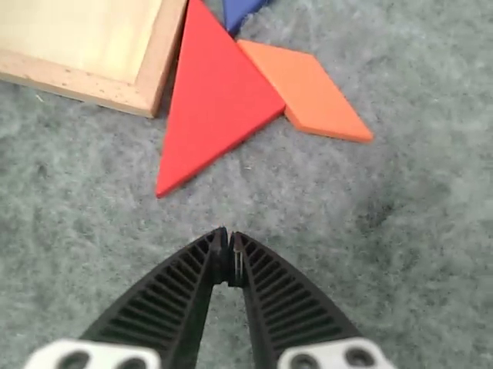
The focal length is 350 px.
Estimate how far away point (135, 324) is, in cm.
8.2
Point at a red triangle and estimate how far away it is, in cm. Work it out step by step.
Location: (223, 100)
Edges: (172, 97), (277, 116)
Span in the image = sqrt((277 - 172)^2 + (116 - 97)^2) = 107 px
Physical span ≈ 4.6 cm
Distance from the camera = focal length * physical span / span in the image = 350 * 4.6 / 107 = 15.0 cm
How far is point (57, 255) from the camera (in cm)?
13.6
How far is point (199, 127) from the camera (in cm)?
14.4
